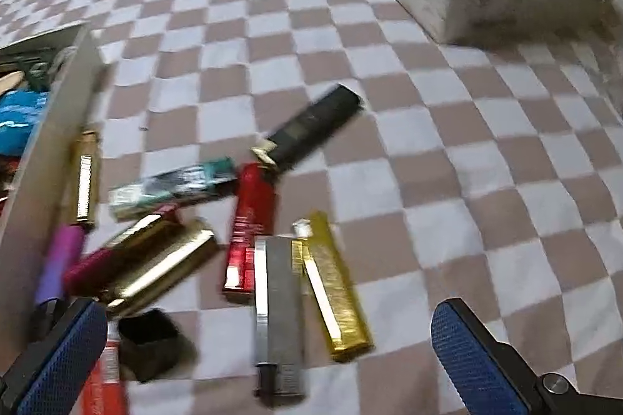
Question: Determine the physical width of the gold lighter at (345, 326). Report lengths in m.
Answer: 0.019 m.

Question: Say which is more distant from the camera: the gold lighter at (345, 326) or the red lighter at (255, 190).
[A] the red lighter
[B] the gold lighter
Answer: [A] the red lighter

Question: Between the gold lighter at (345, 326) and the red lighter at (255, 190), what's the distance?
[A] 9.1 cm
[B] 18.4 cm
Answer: [A] 9.1 cm

